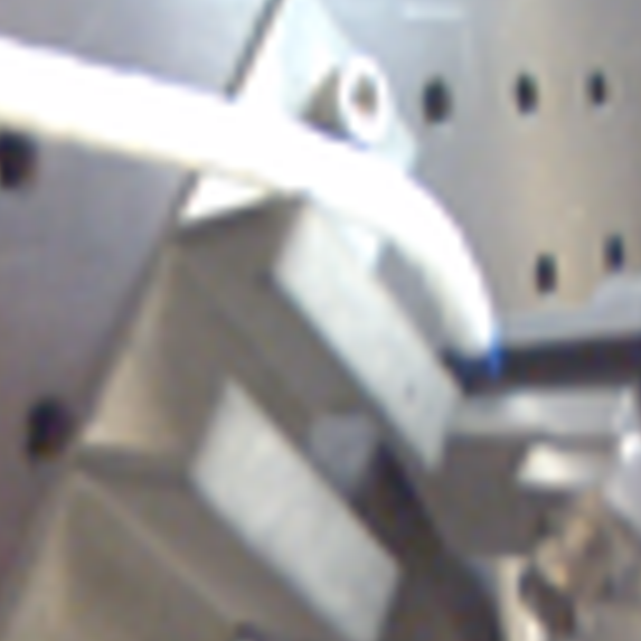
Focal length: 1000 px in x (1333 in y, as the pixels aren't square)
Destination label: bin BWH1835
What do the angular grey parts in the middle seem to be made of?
Metal
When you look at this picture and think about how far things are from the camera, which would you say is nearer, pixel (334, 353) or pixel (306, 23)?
Pixel (334, 353), it seems.
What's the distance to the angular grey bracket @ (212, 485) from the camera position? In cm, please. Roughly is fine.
Looks like 9 cm.
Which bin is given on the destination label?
Bin BWH1835
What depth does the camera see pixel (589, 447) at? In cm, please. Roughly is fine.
Maybe 11 cm.
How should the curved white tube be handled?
Gently, without kinking it
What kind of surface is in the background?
It is a grey, metallic-looking surface with dark holes in it.
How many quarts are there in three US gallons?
There are 12 quarts in three US gallons.
